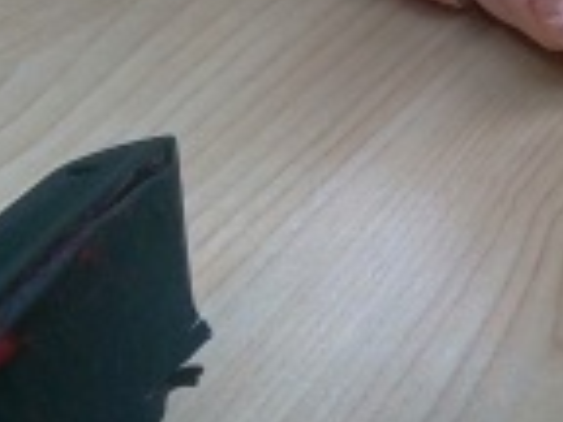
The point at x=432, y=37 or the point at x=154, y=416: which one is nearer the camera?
The point at x=154, y=416.
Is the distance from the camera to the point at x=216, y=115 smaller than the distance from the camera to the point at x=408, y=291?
No.
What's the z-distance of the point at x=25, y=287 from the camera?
7.4 centimetres.
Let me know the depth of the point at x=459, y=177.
15.9 centimetres.
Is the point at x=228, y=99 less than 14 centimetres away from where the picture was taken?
No.
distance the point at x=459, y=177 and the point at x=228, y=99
5.2 centimetres.
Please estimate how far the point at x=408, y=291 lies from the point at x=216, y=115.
5.9 centimetres.
